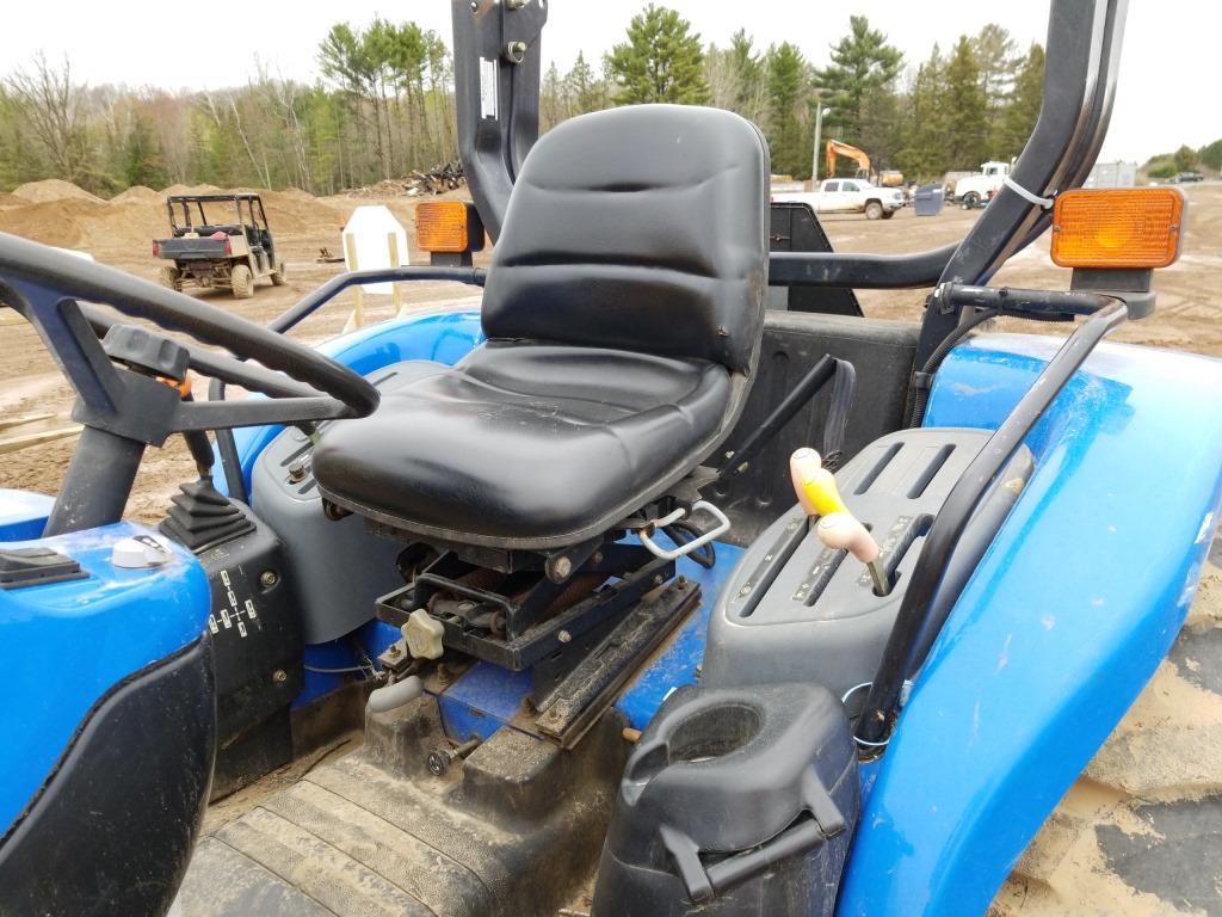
Input: Determine the length of the seat cushion. (in m) Return JSON.
Output: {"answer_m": 0.5}
Input: Distance, the seat cushion located at [523, 441] to the turn signal light housing located at [1117, 227]? (in m) Return JSON.
Output: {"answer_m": 0.8}
Input: What's the range from the camera to the seat cushion? (in m) Return JSON.
Output: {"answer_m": 1.4}
